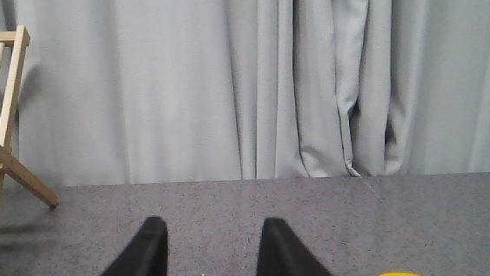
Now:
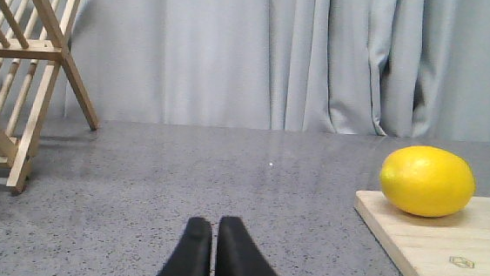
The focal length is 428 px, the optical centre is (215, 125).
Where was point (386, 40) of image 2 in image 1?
[354, 86]
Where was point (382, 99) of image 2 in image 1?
[353, 141]
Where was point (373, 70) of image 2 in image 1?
[343, 117]
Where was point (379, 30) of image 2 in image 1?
[347, 77]
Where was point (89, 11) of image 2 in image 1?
[34, 79]
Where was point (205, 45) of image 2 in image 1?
[166, 100]
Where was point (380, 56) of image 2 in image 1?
[349, 102]
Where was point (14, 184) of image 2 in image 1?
out of view
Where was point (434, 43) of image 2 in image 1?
[403, 82]
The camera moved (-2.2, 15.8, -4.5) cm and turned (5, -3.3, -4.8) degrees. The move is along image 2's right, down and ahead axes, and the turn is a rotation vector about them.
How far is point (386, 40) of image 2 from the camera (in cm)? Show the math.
Match in image 1: (354, 86)
Lens distortion: small
With the camera's turn undone = (354, 86) rotated by (-5, 3.3, 4.8) degrees = (383, 136)
Shift in y = 136 - 40 = 96 px
Pixels from centre = 136 - 125 = 11 px
Depth = (focal length · move down - pixels from centre · move ahead) / shift = (428 · 15.8 - 11 · (-4.5)) / 96 = (6762.4 - (-49.5)) / 96 = 6811.9 / 96 = 71.0 cm
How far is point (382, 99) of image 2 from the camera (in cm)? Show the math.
Match in image 1: (353, 141)
Lens distortion: small
With the camera's turn undone = (353, 141) rotated by (-5, 3.3, 4.8) degrees = (379, 192)
Shift in y = 192 - 99 = 93 px
Pixels from centre = 192 - 125 = 67 px
Depth = (focal length · move down - pixels from centre · move ahead) / shift = (428 · 15.8 - 67 · (-4.5)) / 93 = (6762.4 - (-301.5)) / 93 = 7063.9 / 93 = 76.0 cm
